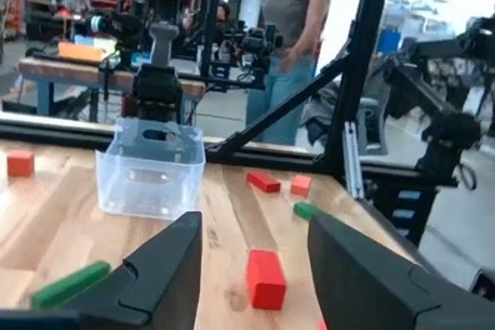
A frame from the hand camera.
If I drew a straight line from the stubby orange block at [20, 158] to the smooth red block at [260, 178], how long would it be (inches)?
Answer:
14.8 inches
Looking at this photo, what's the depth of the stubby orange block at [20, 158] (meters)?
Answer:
0.587 meters
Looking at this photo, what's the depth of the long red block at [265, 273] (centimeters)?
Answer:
39.2 centimeters
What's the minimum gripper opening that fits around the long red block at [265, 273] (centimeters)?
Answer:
3.8 centimeters
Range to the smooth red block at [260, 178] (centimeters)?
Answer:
69.8 centimeters
